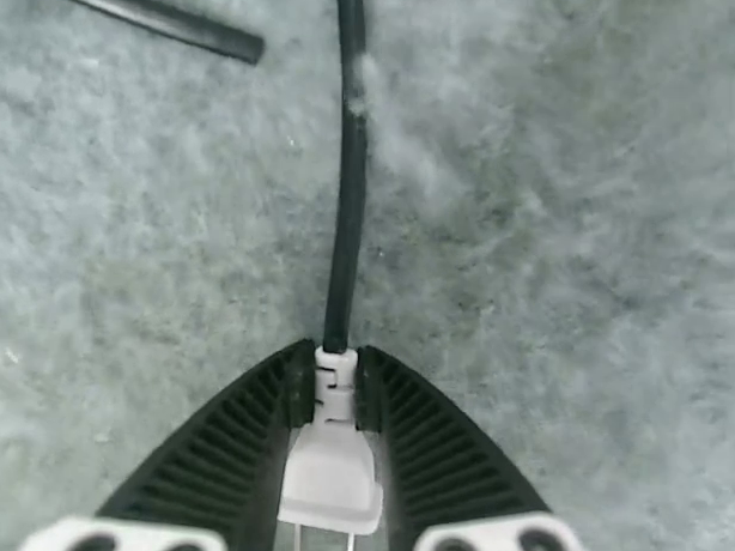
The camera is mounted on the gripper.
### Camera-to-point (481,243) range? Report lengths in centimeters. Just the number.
12.1

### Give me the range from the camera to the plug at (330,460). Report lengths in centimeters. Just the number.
12.4

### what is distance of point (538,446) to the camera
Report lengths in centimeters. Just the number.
13.8

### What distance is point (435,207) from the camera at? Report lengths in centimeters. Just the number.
11.8

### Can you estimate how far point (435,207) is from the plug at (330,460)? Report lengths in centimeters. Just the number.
6.2

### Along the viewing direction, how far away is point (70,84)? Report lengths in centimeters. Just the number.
10.6

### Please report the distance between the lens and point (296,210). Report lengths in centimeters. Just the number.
11.6

